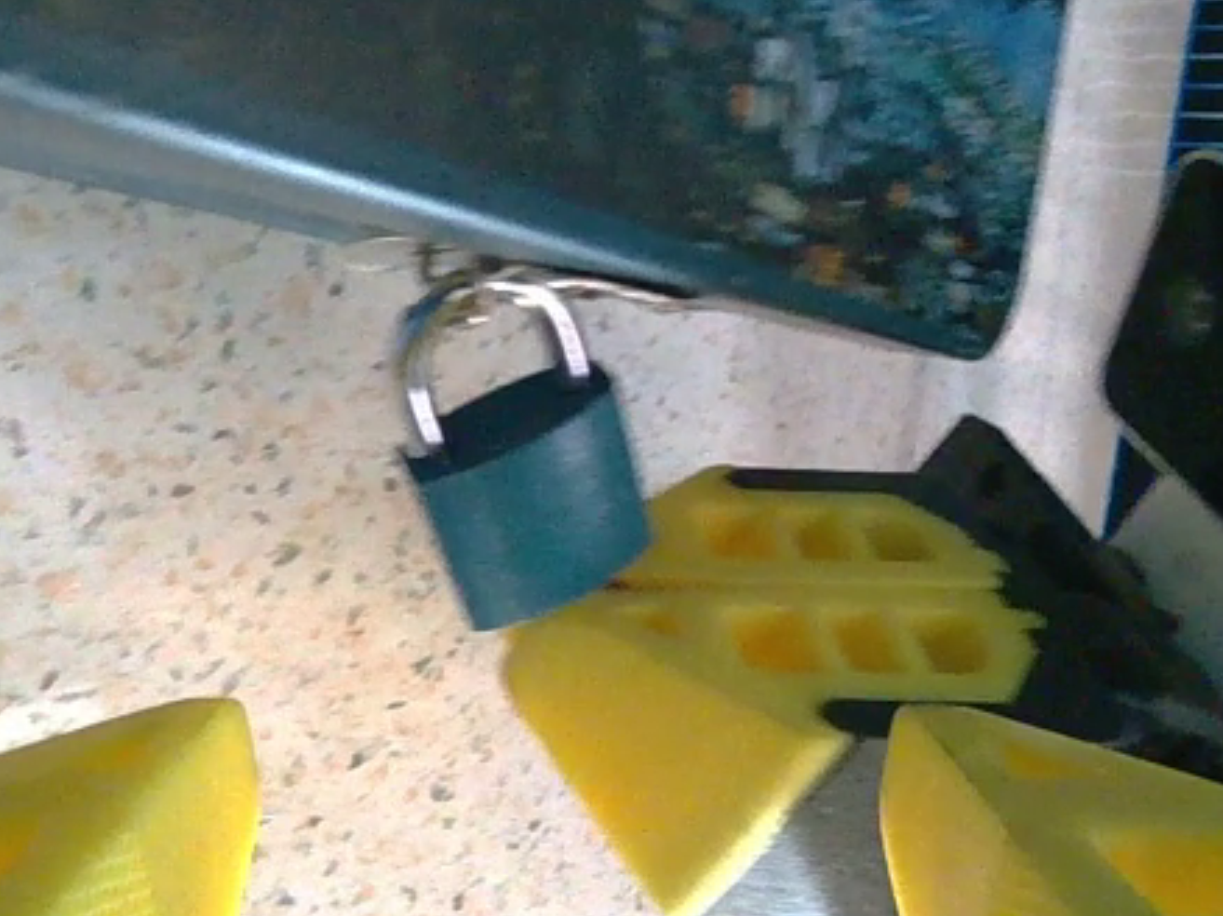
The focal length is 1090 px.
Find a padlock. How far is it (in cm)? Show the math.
Location: (526, 478)
Endpoints: (416, 483), (615, 402)
Apparent size = sqrt((615 - 416)^2 + (483 - 402)^2) = 215 px
True size ≈ 2.3 cm
Distance = focal length * true size / apparent size = 1090 * 2.3 / 215 = 11.7 cm
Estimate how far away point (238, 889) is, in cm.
9.0
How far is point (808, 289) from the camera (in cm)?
10.6
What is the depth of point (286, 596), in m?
0.15
